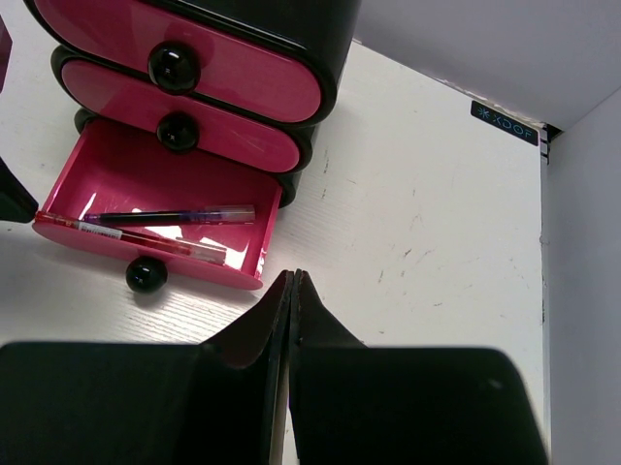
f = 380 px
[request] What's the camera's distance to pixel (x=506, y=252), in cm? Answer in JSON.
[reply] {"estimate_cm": 43.7}
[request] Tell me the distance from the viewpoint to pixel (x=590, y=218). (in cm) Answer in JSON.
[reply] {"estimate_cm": 46.2}
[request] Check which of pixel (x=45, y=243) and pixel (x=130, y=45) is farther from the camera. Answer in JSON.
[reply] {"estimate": "pixel (x=45, y=243)"}
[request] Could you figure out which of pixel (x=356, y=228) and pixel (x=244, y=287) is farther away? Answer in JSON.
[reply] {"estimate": "pixel (x=356, y=228)"}
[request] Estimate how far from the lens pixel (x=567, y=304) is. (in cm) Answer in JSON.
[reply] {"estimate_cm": 42.7}
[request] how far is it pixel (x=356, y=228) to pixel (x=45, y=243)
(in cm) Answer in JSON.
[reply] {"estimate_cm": 27.9}
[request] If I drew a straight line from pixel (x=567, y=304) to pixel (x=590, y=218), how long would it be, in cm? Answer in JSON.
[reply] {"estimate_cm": 11.8}
